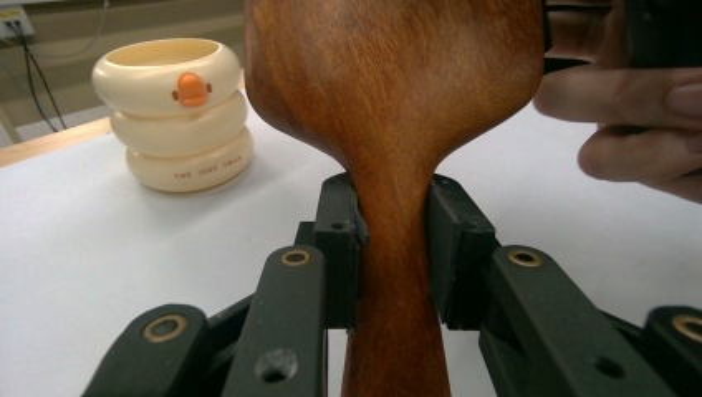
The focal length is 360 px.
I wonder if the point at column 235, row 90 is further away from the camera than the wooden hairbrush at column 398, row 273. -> yes
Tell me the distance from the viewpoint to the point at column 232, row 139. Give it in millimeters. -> 289 millimeters, roughly.
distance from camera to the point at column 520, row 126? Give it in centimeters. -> It's about 38.5 centimeters away.
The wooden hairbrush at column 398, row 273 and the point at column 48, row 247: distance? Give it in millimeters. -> Looks like 271 millimeters.
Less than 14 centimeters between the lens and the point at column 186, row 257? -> no
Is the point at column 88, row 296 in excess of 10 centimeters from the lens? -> yes
